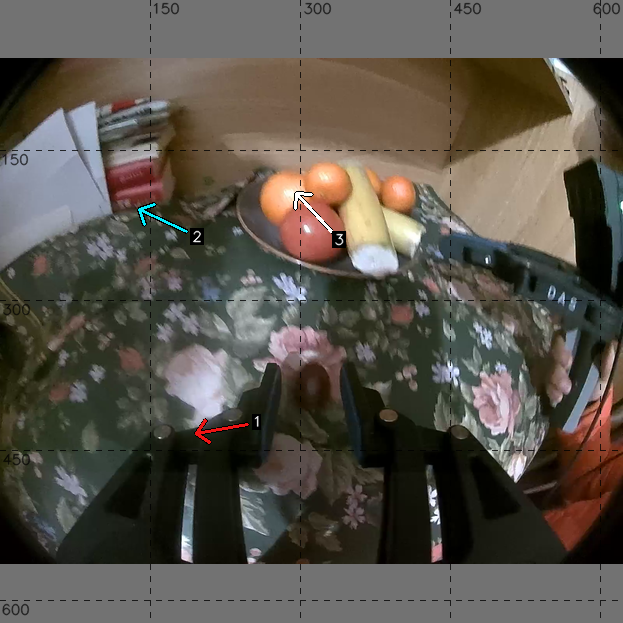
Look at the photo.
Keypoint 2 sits 0.167 metres from the camera.
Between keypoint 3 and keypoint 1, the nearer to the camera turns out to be keypoint 1.
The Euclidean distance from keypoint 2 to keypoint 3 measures 0.150 metres.
